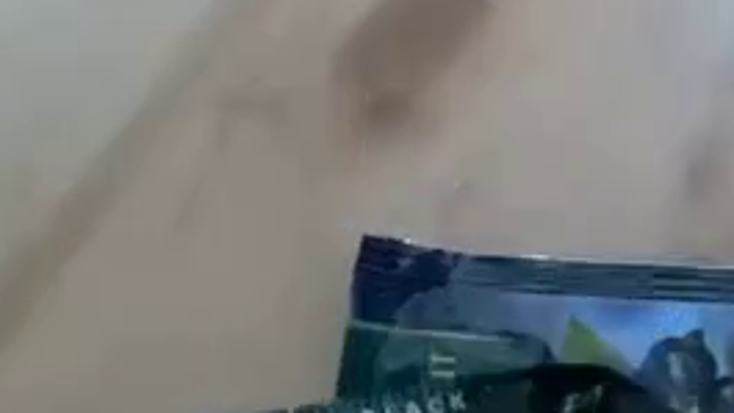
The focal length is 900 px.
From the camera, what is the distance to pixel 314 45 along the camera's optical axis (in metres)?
0.14

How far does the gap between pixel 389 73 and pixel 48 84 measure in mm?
50

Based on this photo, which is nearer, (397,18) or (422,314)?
(422,314)

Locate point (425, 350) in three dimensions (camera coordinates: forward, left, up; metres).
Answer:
(0.106, -0.007, -0.017)

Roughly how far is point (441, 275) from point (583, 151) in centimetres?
3.3

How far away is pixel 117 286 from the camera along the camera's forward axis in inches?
4.92

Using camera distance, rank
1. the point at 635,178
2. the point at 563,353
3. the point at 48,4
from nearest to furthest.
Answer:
the point at 563,353 < the point at 635,178 < the point at 48,4

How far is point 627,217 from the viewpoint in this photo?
124 mm

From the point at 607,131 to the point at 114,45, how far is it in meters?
0.07

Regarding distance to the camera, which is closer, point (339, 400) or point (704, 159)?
point (339, 400)

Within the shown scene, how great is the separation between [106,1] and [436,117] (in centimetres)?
5.5

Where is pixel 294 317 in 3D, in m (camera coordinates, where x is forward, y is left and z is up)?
(0.121, 0.009, -0.015)

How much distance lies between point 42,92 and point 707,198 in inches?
3.86

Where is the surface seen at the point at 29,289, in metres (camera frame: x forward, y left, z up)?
(0.126, 0.044, -0.011)

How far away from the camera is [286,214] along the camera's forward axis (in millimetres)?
128

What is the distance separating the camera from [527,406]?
96mm

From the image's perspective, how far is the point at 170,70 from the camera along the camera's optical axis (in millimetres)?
141

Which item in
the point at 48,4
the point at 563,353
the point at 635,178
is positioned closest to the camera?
the point at 563,353

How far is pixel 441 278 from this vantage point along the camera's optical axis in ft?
0.36

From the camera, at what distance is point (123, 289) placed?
0.12 metres

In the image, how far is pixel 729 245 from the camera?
0.396ft

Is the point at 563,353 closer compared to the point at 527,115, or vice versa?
the point at 563,353
